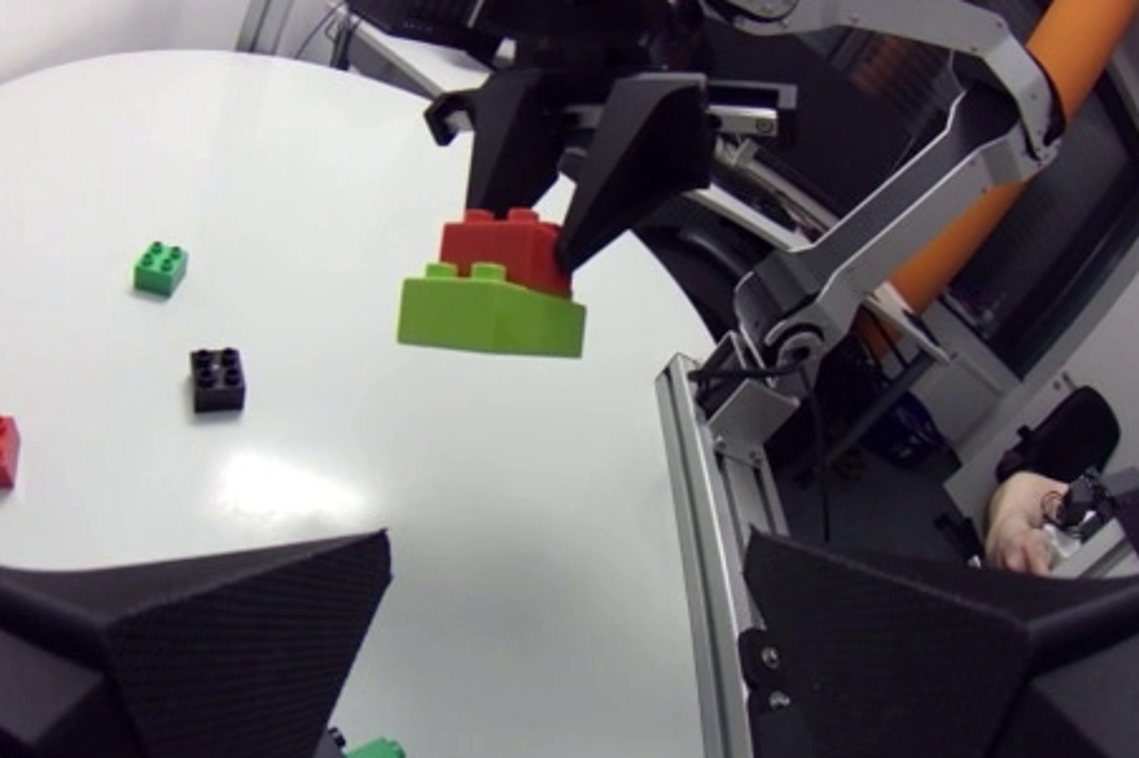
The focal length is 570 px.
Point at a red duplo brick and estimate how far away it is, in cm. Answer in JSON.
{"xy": [515, 240], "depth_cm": 16.0}
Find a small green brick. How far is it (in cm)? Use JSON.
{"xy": [475, 313], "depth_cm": 14.6}
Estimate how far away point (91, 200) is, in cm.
33.0
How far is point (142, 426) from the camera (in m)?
0.252
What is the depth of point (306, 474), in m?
0.291
